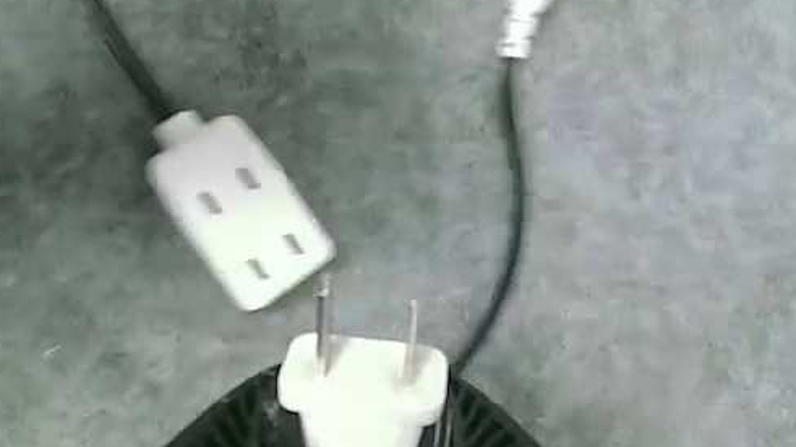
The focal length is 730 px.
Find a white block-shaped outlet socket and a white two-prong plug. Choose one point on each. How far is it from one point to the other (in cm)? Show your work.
White block-shaped outlet socket: at (237, 208), depth: about 19.9 cm
White two-prong plug: at (360, 391), depth: about 12.3 cm
Gap across the image: about 5.4 cm
Depth gap = 19.9 - 12.3 = 7.6 cm
Distance = sqrt(gap across the image^2 + depth gap^2) = sqrt(5.4^2 + 7.6^2) = 9.3 cm
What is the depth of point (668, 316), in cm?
26.4
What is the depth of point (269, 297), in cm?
20.1
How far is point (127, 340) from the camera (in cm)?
20.7
